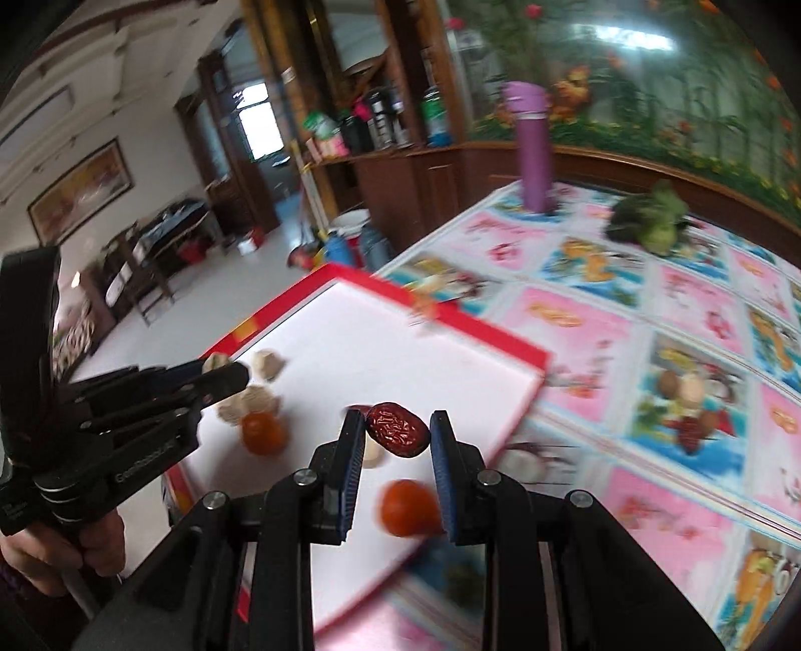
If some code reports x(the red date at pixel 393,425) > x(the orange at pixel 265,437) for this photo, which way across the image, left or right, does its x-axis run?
right
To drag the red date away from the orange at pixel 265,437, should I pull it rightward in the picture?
yes
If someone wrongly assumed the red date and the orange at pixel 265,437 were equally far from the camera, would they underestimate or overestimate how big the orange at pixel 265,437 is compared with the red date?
underestimate
